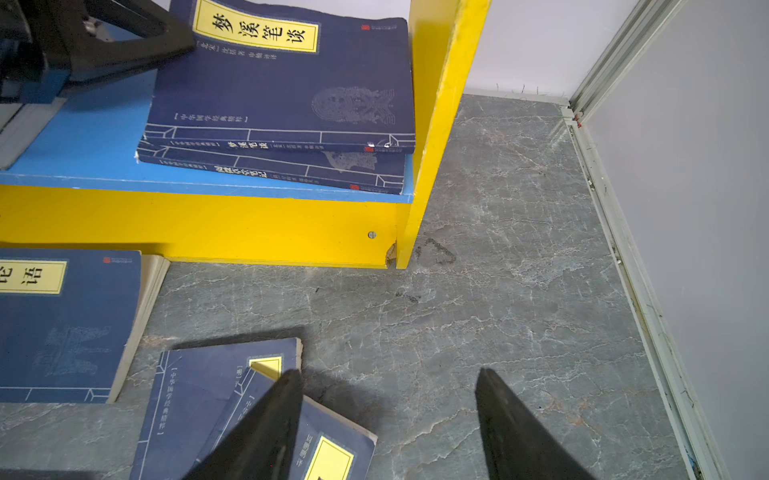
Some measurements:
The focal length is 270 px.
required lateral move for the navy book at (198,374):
left
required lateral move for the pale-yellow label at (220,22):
left
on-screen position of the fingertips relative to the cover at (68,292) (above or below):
below
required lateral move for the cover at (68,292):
left
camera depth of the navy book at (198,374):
0.253 meters
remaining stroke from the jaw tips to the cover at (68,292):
0.149 meters
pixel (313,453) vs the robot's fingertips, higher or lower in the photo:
lower
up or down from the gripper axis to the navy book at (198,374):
down
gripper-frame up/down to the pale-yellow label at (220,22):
0.128 meters up
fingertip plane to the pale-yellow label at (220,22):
0.173 meters
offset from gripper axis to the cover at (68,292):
0.318 meters left, 0.081 meters down
